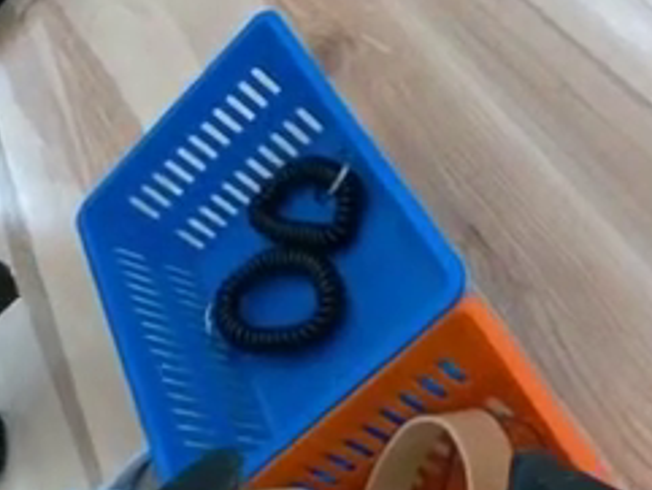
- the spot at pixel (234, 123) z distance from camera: 351 millimetres.
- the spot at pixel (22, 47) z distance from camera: 567 millimetres.
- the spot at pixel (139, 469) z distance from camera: 330 millimetres.
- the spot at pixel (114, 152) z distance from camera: 458 millimetres.
